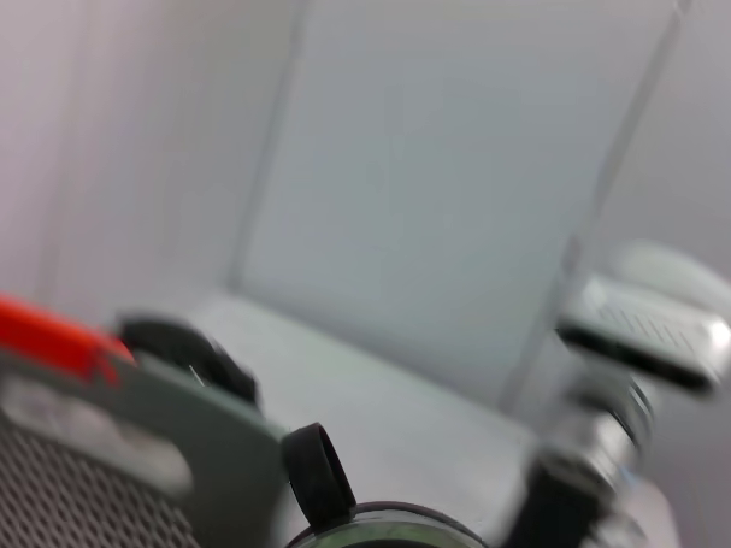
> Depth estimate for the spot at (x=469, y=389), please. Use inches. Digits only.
37.5
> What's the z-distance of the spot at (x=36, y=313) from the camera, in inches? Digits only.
16.3
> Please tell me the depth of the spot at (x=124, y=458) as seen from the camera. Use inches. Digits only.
16.7
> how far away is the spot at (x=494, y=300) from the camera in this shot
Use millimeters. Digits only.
911
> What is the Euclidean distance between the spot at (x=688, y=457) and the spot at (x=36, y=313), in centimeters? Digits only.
77.4
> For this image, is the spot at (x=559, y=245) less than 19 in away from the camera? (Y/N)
N
